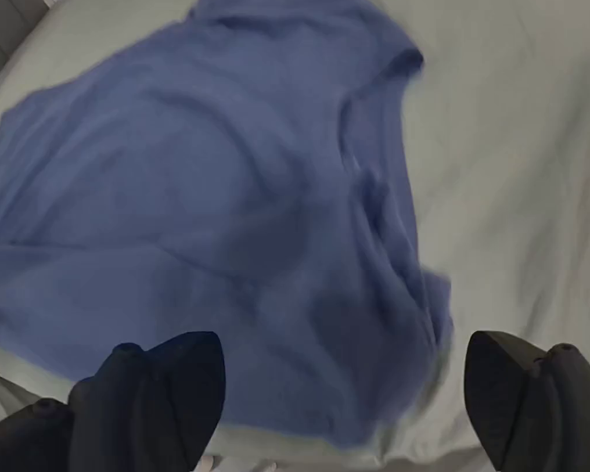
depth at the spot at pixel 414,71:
0.230 m.
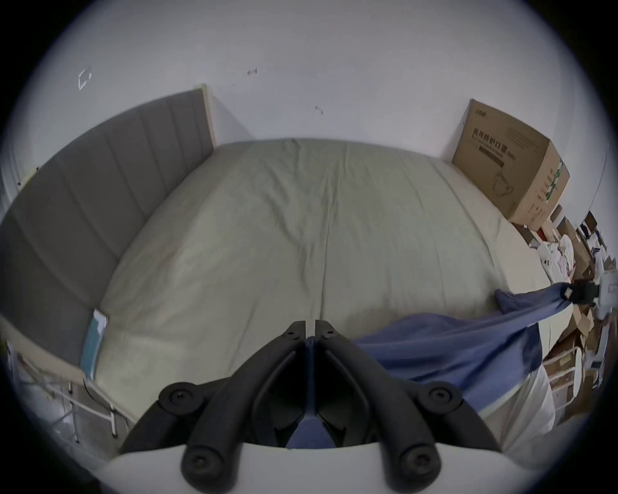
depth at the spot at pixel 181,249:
0.353 m.
